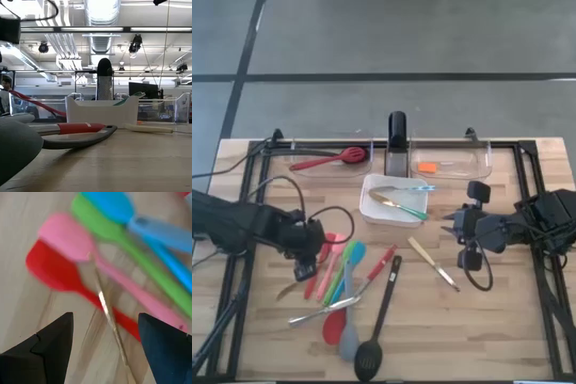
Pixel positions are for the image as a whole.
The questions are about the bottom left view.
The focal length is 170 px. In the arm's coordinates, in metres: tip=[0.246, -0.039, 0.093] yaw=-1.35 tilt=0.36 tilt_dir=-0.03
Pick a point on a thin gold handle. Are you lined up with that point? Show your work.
Thin gold handle: at (110, 322)
Where the gripper would land: (92, 306)
Offset right in the picture ~ 0.021 m
Offset up in the picture ~ -0.020 m
Picture right, in the arm's axes = (cos(yaw), sin(yaw)) = (cos(-1.35), sin(-1.35)) = (0.219, -0.976)
Picture up, in the arm's axes = (-sin(yaw), cos(yaw)) = (0.976, 0.219)
Move = offset right * picture right + offset up * picture up = 0.021 * (0.219, -0.976) + (-0.020) * (0.976, 0.219) = (-0.015, -0.025) m
Target = tip + move = (0.246, -0.039) + (-0.015, -0.025) = (0.231, -0.064) m
Distance to move = sqrt((-0.015)**2 + (-0.025)**2) = 0.029 m
Lined up (within 0.02 m)? 0.029 >= 0.02, so no
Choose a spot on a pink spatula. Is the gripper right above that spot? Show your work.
Pink spatula: at (70, 240)
Where the gripper would land: (92, 306)
Offset right in the picture ~ -0.025 m
Offset up in the picture ~ 0.072 m
Picture right, in the arm's axes = (cos(yaw), sin(yaw)) = (cos(-1.35), sin(-1.35)) = (0.219, -0.976)
Picture up, in the arm's axes = (-sin(yaw), cos(yaw)) = (0.976, 0.219)
Move = offset right * picture right + offset up * picture up = -0.025 * (0.219, -0.976) + 0.072 * (0.976, 0.219) = (0.065, 0.040) m
Target = tip + move = (0.246, -0.039) + (0.065, 0.040) = (0.311, 0.001) m
Distance to move = sqrt(0.065**2 + 0.040**2) = 0.076 m
Lined up (within 0.02 m)? 0.076 >= 0.02, so no
